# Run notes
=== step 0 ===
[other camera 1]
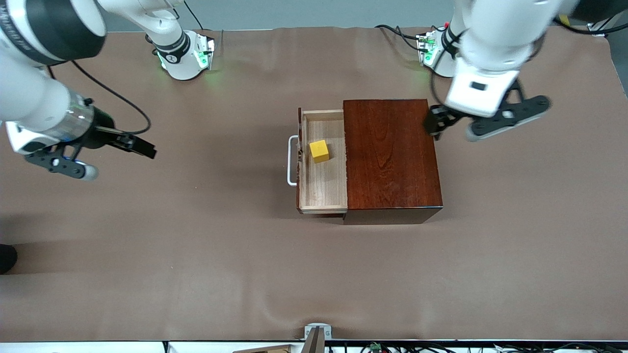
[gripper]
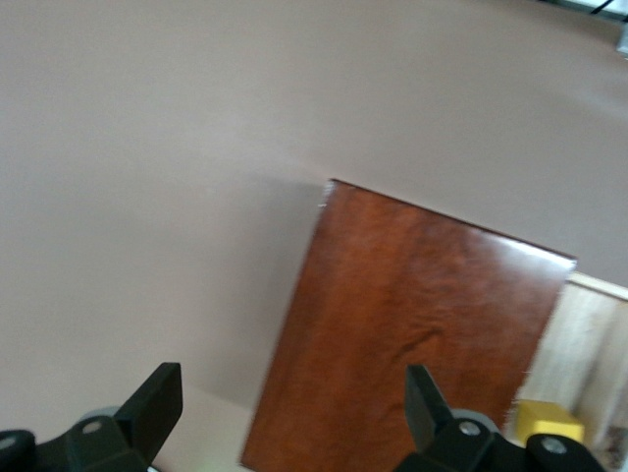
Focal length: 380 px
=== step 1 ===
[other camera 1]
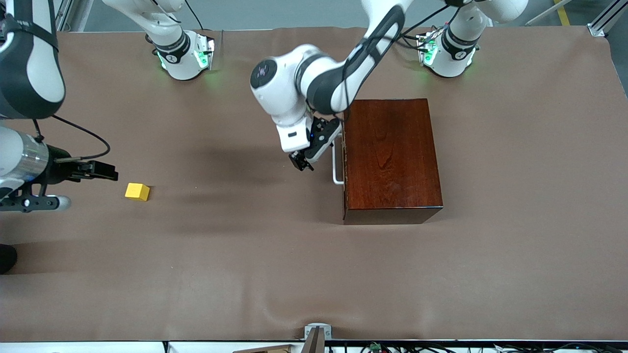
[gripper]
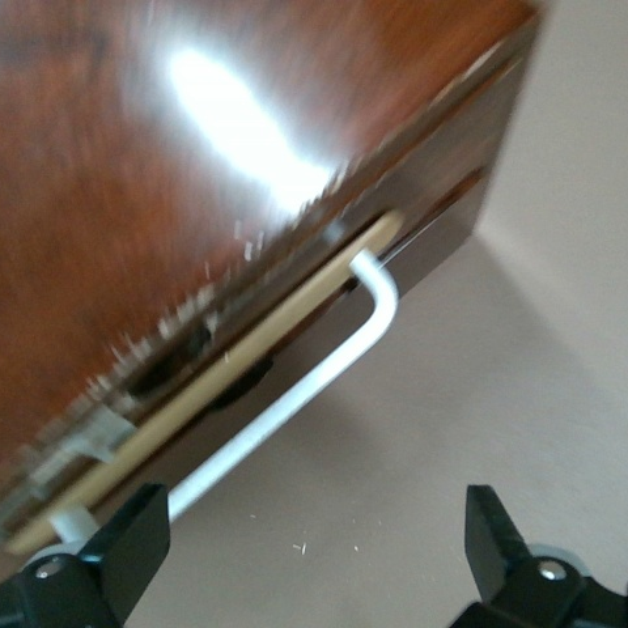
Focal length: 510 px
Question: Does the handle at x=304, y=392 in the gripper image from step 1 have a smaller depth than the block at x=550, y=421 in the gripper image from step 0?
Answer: Yes.

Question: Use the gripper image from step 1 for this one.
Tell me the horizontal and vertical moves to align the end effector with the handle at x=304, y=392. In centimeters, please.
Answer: 0.7 left / 2.9 up

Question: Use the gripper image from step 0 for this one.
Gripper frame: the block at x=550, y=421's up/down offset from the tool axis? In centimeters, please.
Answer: 16.8 down

